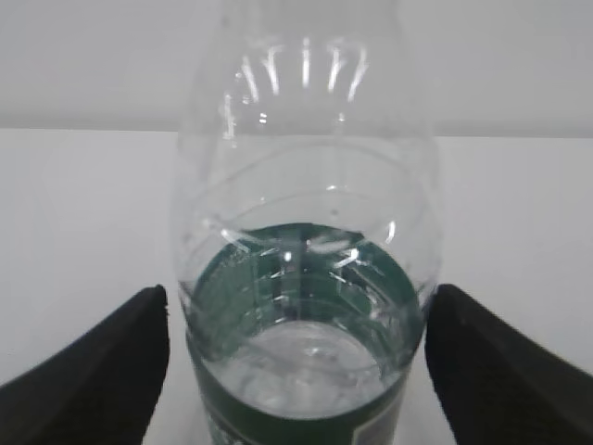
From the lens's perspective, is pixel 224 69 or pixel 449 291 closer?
pixel 449 291

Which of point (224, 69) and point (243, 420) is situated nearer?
point (243, 420)

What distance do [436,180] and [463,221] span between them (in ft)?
0.142

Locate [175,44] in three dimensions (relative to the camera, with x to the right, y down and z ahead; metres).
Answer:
(-0.090, -0.119, 0.337)

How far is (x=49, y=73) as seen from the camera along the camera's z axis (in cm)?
35.6

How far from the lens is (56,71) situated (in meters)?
0.354

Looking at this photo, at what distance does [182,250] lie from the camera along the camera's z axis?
0.821 ft

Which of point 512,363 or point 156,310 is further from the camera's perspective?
point 156,310

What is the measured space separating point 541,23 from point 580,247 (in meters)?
0.166

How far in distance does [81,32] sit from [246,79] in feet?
0.404

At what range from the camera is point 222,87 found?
357 millimetres

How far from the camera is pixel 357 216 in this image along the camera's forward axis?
10.72 inches

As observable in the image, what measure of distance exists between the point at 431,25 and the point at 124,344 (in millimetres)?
305

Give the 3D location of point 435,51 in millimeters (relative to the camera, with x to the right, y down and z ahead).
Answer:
(100, -112, 334)

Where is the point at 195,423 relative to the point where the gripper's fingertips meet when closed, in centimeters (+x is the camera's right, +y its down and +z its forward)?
(-3.8, 5.7, 5.2)

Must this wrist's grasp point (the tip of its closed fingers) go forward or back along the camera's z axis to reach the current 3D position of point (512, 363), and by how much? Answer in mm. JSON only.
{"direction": "back", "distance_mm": 42}

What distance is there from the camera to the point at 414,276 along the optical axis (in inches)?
9.15

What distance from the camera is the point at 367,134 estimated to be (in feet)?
1.214

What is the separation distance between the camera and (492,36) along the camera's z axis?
0.326 meters

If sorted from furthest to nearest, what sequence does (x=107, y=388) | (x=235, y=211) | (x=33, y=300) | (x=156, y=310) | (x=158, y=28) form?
(x=158, y=28) > (x=235, y=211) > (x=33, y=300) > (x=156, y=310) > (x=107, y=388)

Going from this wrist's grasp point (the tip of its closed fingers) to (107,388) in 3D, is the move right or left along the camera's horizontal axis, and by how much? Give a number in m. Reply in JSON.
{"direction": "left", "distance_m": 0.035}

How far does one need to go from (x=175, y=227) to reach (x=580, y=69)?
31.1 centimetres

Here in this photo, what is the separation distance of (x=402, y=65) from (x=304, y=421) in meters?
0.298

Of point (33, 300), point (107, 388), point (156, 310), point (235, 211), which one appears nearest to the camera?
point (107, 388)

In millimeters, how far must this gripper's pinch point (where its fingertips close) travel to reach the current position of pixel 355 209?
162

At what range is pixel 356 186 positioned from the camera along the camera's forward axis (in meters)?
0.297

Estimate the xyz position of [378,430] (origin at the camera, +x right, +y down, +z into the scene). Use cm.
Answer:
(2.0, 5.6, 11.4)
